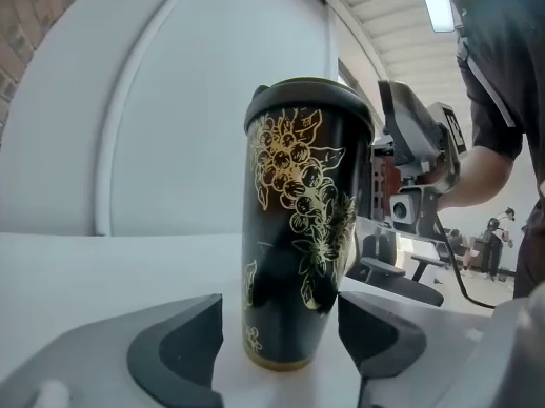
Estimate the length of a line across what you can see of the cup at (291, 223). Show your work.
Actual span ~ 5.7 cm
Edge pixels: (243, 222), (355, 225)
Span in pixels = sqrt((355 - 243)**2 + (225 - 222)**2) = 112 px
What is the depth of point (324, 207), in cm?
6.5
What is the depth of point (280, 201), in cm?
6.9
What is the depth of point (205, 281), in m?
0.216
